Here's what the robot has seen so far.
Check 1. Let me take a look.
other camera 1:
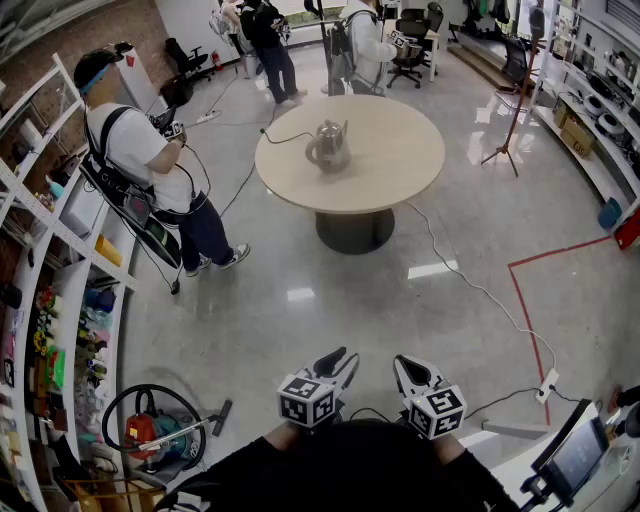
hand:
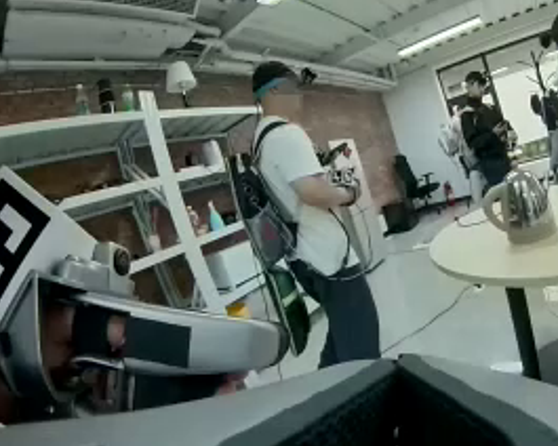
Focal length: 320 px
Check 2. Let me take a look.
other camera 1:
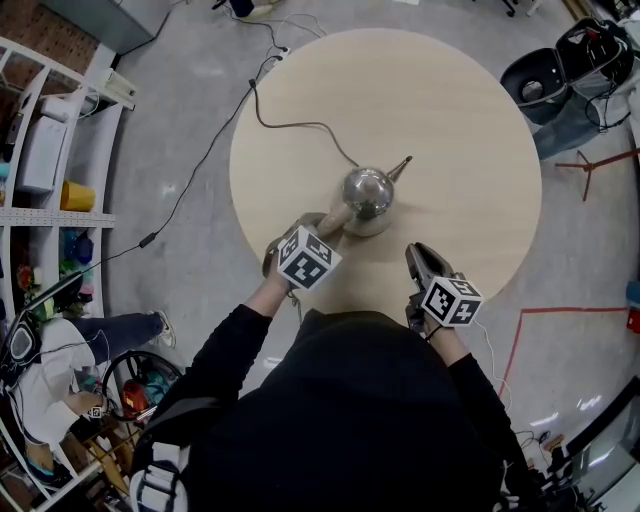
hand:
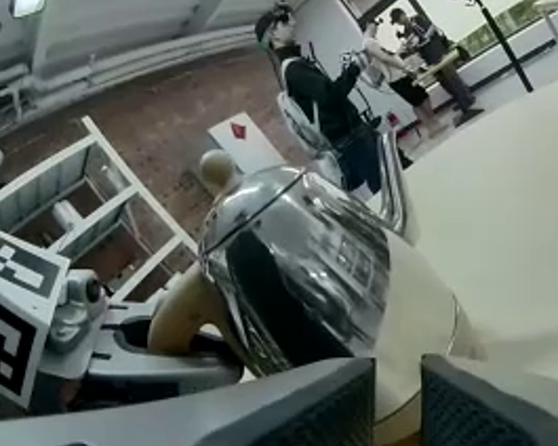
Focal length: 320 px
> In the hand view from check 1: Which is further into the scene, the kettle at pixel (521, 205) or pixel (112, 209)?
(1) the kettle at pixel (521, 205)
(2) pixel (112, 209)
2
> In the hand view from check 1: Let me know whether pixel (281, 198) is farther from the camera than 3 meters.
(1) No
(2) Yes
1
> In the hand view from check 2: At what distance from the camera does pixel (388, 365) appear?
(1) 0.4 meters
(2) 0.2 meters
2
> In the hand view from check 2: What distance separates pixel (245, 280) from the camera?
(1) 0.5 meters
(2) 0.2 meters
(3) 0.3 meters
2
